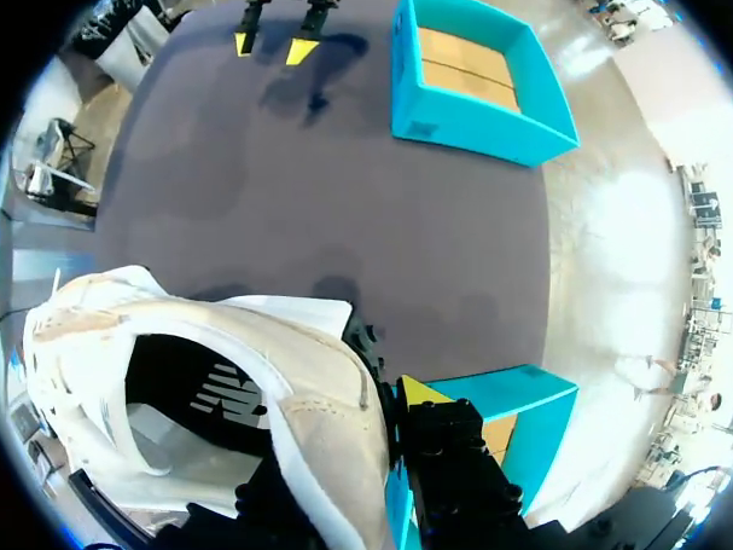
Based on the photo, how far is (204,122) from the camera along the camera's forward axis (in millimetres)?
336

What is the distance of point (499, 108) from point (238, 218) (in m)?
0.41

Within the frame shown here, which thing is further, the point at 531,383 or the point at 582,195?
the point at 582,195

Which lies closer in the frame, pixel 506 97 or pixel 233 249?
pixel 233 249

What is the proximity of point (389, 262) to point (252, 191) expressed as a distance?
9.48 inches

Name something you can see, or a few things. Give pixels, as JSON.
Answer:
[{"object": "shoe", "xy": [219, 386]}]

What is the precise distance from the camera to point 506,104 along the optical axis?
398 mm

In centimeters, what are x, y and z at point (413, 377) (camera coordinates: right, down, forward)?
(7.6, 16.8, 38.8)

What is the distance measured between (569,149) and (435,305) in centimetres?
37.0

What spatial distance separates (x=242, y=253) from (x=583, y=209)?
213.5 cm

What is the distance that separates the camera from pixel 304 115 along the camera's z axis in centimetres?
35.9

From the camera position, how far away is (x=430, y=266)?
38.8cm

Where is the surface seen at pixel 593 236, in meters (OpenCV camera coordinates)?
(1.757, -0.326, 1.378)

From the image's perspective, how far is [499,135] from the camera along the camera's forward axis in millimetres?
320

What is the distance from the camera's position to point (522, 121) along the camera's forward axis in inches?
10.35

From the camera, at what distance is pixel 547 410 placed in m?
0.34

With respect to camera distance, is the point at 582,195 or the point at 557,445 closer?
the point at 557,445

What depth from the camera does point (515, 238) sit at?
0.41 metres
